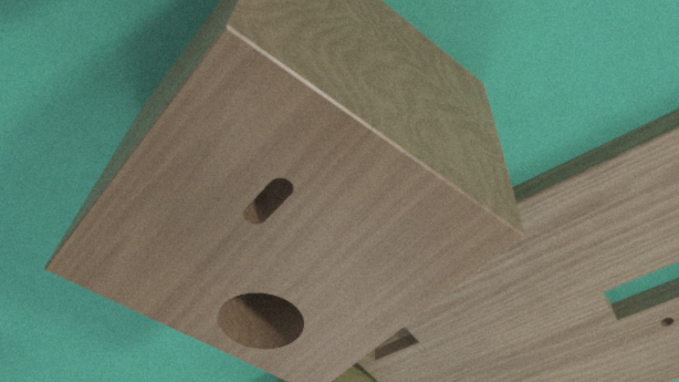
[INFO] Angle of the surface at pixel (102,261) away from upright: 90 deg
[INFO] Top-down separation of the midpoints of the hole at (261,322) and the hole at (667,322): 0.17 meters
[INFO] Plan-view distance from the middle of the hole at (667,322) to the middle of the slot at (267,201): 0.19 meters
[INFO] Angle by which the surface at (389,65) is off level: 90 deg
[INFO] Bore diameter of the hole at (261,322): 0.02 meters
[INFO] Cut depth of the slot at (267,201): 0.01 meters
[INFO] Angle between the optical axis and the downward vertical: 39 deg
